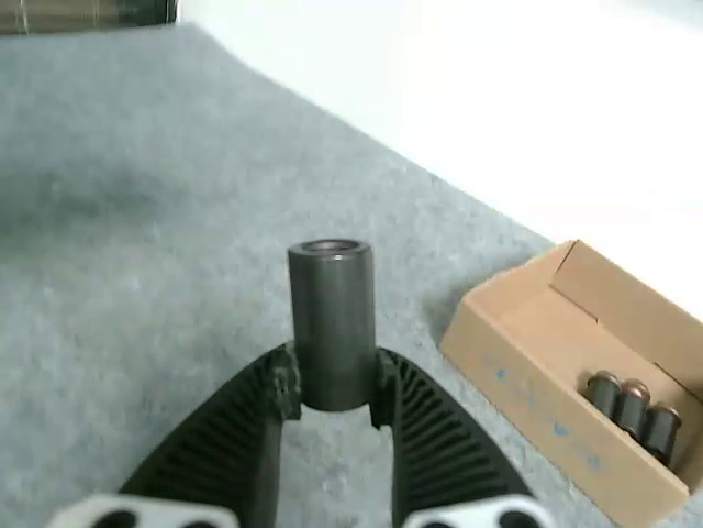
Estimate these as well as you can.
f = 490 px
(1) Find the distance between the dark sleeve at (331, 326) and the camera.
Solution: Around 4.5 in
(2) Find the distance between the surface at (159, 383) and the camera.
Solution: Around 10.8 in
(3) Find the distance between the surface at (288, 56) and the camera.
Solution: Around 24.1 in
